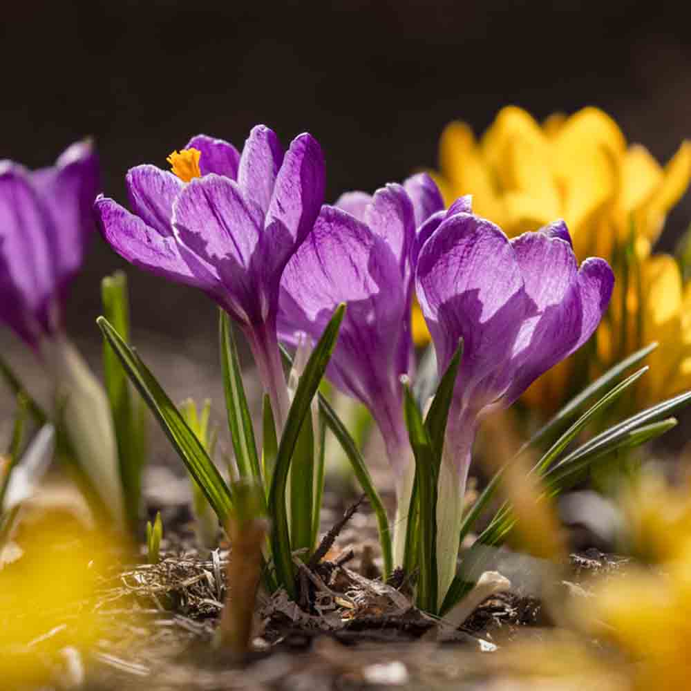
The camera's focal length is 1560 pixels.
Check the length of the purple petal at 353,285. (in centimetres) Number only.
6

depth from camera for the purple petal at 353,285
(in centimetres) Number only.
43

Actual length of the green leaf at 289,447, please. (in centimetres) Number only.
8

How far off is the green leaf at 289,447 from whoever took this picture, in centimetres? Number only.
42

